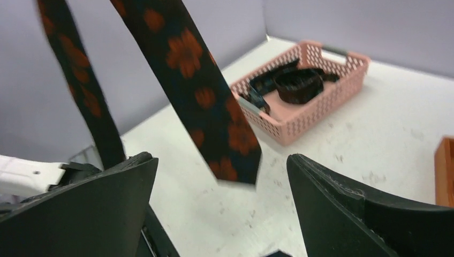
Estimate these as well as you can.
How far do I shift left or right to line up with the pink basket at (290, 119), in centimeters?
About 13.5 cm to the right.
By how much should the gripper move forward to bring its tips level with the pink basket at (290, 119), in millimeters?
The pink basket at (290, 119) is 233 mm ahead.
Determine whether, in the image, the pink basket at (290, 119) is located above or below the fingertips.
In the image, the pink basket at (290, 119) is above the fingertips.
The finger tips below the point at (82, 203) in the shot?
No.
